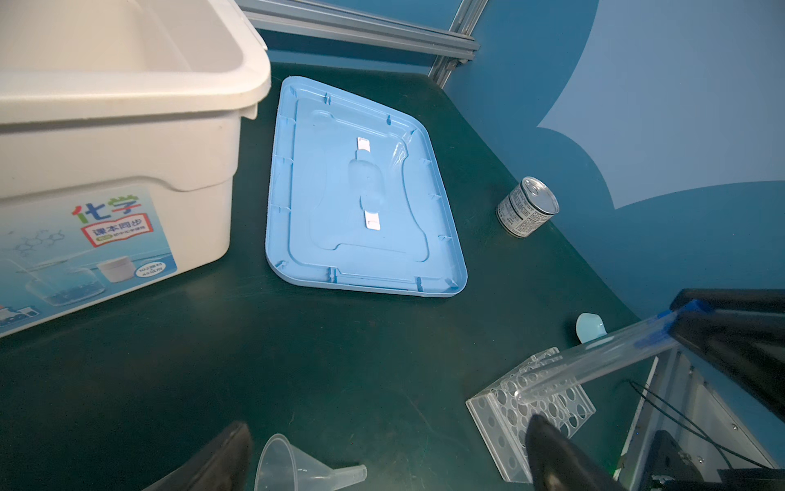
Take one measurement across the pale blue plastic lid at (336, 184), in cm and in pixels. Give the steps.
Real size ≈ 25.1 cm
Edge pixels: (270, 178), (445, 194)
Size in the image = sqrt((445 - 270)^2 + (194 - 178)^2) = 176 px
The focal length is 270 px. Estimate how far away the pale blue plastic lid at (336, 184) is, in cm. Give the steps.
Distance = focal length * real size / size in the image = 270 * 25.1 / 176 = 38.5 cm
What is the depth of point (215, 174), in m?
0.17
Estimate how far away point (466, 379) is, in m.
0.30
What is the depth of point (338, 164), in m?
0.37
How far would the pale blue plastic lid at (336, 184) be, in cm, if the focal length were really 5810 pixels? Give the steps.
Distance = focal length * real size / size in the image = 5810 * 25.1 / 176 = 828.6 cm
